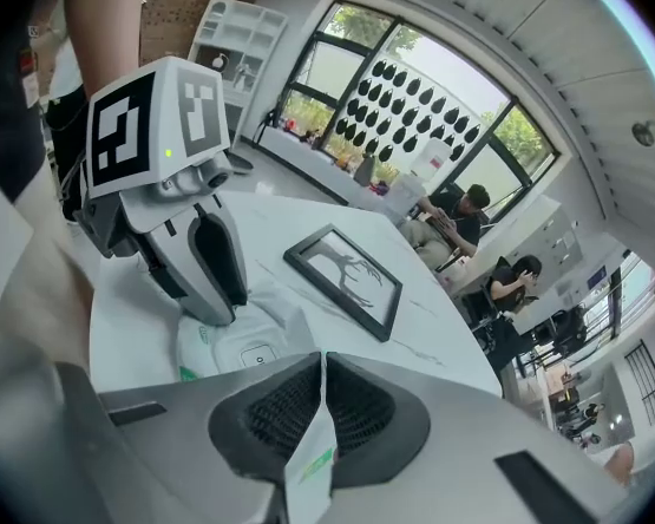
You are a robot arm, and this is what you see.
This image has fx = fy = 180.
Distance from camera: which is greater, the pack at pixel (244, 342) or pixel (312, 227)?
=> Pixel (312, 227)
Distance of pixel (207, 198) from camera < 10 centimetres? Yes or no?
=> No
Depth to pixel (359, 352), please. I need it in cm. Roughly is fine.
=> 23 centimetres
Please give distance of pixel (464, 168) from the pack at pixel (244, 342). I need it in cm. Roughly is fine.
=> 277 centimetres
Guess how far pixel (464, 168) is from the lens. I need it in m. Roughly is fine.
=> 1.80 metres
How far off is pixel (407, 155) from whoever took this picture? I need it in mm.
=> 2026 millimetres
